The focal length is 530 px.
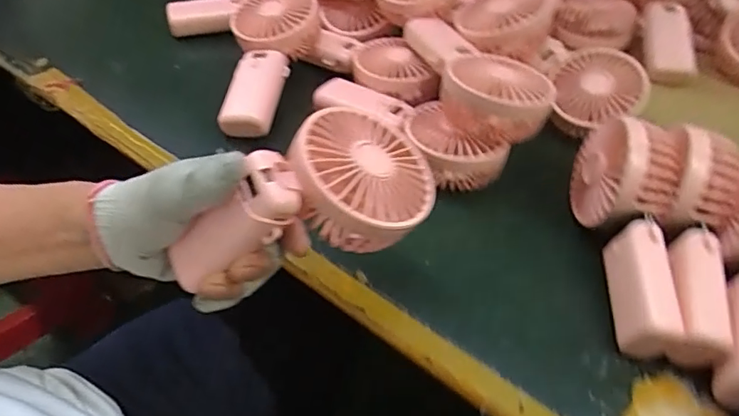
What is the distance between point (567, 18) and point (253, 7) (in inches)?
13.60

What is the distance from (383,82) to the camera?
50.6 centimetres

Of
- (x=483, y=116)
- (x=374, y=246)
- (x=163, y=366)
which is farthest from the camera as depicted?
(x=163, y=366)

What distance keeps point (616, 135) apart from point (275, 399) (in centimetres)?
36.8

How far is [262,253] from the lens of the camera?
0.987 feet

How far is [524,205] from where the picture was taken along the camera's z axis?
445 millimetres

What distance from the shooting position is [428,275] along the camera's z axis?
1.320 feet

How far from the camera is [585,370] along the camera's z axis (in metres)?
0.342

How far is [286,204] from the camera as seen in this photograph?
0.919ft

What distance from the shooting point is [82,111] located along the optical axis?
502 millimetres

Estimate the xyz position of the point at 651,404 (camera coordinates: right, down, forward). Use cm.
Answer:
(17.4, 12.2, 32.5)

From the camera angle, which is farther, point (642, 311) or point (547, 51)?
point (547, 51)

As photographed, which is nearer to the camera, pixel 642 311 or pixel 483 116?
pixel 642 311

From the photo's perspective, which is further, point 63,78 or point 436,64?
point 63,78

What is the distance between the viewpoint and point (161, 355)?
1.541 feet

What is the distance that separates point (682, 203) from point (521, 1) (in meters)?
0.239

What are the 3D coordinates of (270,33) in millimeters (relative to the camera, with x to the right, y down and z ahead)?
(-98, -174, 524)

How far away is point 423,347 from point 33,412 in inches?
10.58

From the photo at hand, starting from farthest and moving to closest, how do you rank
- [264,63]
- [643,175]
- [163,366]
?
[264,63] > [163,366] > [643,175]

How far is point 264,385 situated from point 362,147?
0.279m

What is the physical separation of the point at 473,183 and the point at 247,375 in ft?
0.885

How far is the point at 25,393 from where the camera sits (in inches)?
14.79

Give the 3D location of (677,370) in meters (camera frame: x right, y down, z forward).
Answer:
(0.202, 0.107, 0.346)
